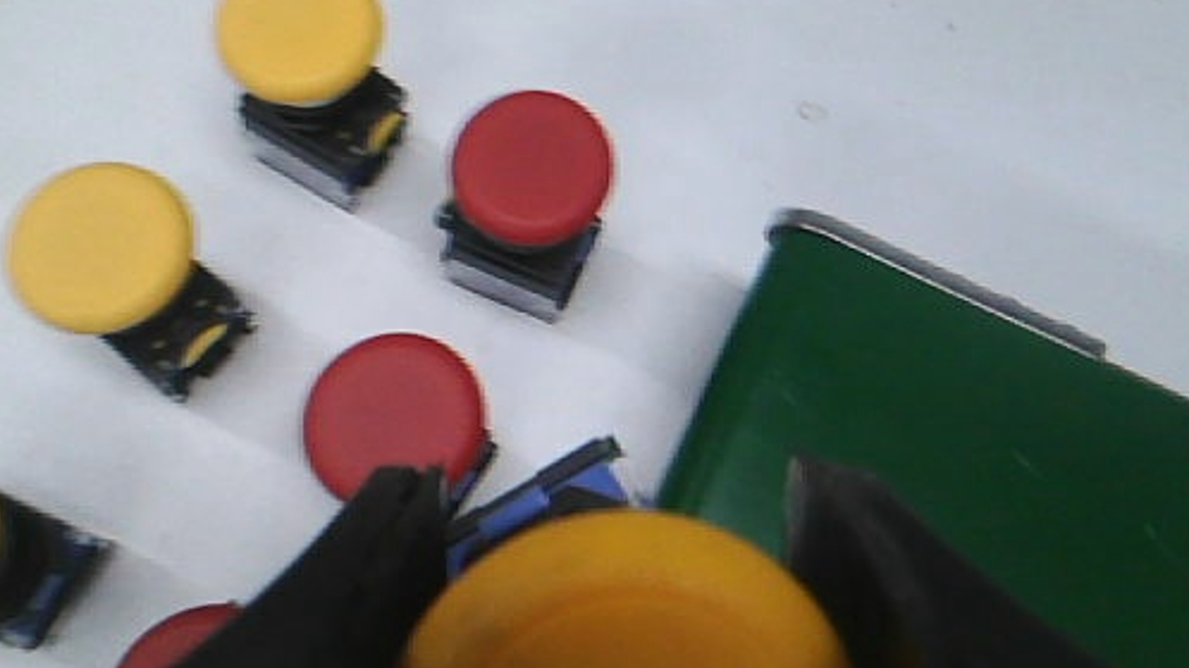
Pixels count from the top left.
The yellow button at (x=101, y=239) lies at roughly 25 centimeters from the camera.
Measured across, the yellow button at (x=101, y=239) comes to 4 centimeters.
